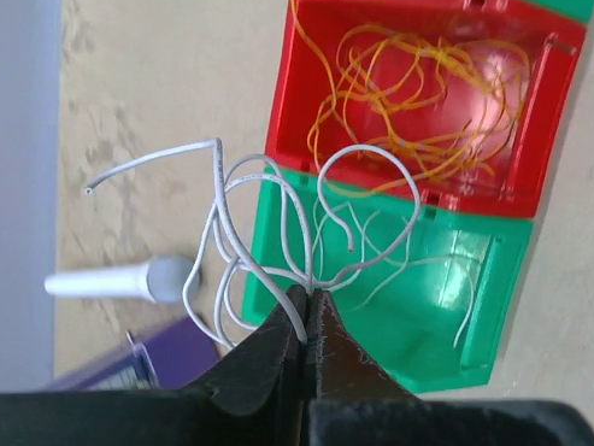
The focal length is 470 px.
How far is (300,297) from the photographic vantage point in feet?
0.43

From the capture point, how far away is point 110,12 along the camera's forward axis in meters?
0.50

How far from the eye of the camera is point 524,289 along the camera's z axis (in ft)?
1.07

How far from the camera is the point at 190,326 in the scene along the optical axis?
0.47m

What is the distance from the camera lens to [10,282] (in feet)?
1.98

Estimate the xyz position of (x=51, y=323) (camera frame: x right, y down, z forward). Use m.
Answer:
(-0.324, 0.133, 0.645)

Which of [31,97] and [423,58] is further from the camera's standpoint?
[31,97]

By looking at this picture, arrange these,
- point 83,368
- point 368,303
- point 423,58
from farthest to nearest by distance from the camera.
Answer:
point 83,368, point 368,303, point 423,58

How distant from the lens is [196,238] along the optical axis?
1.577 feet

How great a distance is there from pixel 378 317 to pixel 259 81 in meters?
0.23

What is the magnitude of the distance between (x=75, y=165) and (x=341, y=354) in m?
0.55

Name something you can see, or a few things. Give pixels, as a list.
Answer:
- orange-yellow cables (424, 83)
- white cables (304, 228)

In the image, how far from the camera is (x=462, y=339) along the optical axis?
12.54 inches

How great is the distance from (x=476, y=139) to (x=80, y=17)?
17.69 inches

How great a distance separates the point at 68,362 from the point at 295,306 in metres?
0.61

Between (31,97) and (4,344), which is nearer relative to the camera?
(31,97)

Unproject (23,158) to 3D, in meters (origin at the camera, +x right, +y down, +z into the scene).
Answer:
(-0.323, -0.076, 0.579)

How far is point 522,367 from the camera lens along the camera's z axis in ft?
1.09
